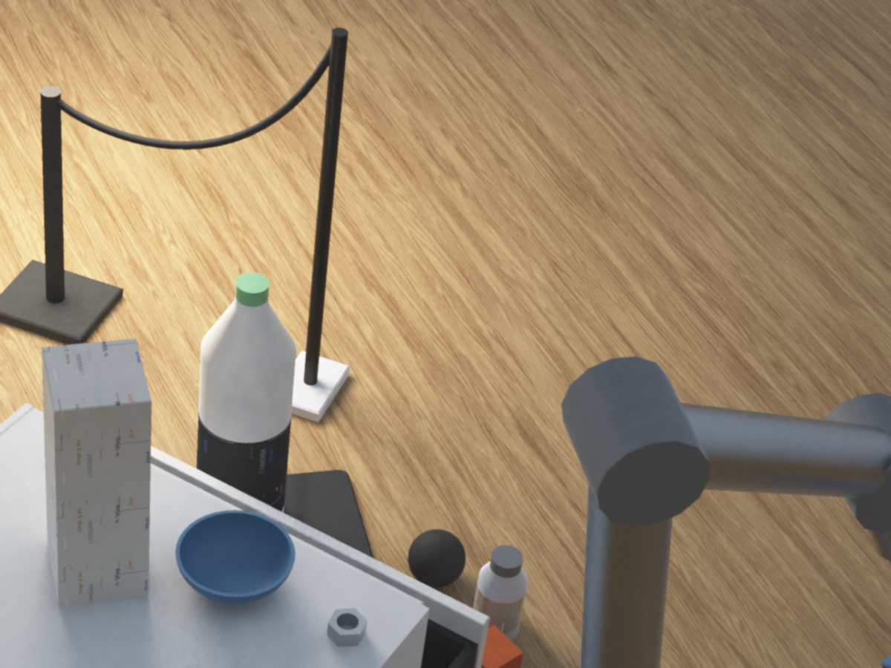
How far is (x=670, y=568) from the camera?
6.487 ft

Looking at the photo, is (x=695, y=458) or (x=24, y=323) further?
(x=24, y=323)

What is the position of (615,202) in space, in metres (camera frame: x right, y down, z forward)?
(0.214, -0.164, 2.460)

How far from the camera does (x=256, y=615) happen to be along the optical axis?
4.827 feet

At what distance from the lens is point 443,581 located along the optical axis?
189.5 centimetres

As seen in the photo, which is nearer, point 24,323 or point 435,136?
point 24,323

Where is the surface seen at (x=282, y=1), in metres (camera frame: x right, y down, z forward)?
(-0.229, -0.467, 2.750)

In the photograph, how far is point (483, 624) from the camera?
1699 millimetres

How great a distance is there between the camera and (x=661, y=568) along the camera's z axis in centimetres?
124.9

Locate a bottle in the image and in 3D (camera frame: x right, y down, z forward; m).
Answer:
[503,589], at (0.054, 0.239, 1.831)

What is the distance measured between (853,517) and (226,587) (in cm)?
83.1

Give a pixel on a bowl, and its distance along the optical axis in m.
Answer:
[235, 556], 1.510 m

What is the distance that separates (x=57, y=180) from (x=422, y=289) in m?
0.45

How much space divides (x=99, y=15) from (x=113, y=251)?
1.720 feet

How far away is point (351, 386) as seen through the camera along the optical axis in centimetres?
213.9

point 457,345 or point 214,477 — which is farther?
point 457,345

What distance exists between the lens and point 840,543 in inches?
79.99

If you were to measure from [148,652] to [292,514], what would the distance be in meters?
0.54

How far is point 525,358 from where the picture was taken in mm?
2206
